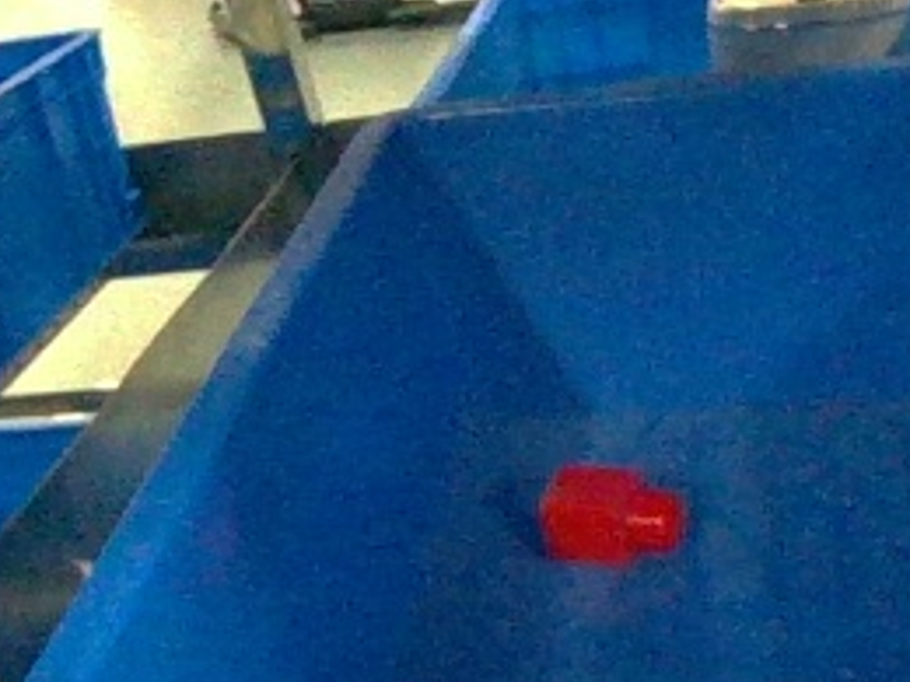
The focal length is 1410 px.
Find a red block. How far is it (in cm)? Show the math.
Position in the image: (610, 515)
Edge pixels: (537, 508), (686, 525)
Apparent size = sqrt((686 - 537)^2 + (525 - 508)^2) = 150 px
True size ≈ 6.7 cm
Distance from the camera = focal length * true size / apparent size = 1410 * 6.7 / 150 = 63.0 cm
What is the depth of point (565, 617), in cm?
60.1
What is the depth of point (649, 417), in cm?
70.9
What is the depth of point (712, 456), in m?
0.68
